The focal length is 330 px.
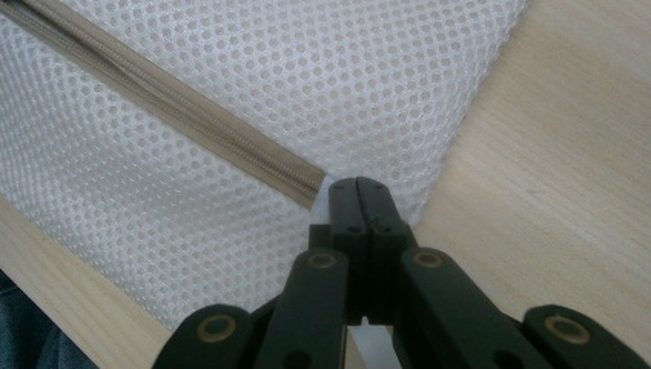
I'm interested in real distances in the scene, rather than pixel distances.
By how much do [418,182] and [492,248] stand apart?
0.035m

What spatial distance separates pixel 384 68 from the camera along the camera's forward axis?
0.110 m

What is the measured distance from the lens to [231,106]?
10.1 centimetres

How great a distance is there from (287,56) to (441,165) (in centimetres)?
6.4

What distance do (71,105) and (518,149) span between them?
0.144 meters

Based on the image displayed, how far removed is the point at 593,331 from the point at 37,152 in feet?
0.506

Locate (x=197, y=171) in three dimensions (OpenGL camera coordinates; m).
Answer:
(-0.037, 0.004, -0.097)

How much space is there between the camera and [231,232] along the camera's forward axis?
98 mm

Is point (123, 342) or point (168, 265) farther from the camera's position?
point (123, 342)

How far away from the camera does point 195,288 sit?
98 mm

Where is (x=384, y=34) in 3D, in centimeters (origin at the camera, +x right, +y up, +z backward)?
(2.0, 5.0, -11.2)

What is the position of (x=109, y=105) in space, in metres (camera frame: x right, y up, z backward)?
(-0.067, 0.024, -0.103)

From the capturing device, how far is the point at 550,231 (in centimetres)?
10.6

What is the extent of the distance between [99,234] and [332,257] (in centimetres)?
8.3

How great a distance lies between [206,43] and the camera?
104mm

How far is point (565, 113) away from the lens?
10.8cm

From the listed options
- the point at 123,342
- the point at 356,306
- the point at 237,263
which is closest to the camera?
the point at 356,306

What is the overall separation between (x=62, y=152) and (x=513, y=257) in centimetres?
15.0

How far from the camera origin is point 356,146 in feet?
0.313

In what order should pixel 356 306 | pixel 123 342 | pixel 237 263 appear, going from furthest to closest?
pixel 123 342
pixel 237 263
pixel 356 306

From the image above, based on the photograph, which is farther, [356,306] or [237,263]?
[237,263]

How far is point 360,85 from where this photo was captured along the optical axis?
0.104 meters

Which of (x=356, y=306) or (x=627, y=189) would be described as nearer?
(x=356, y=306)
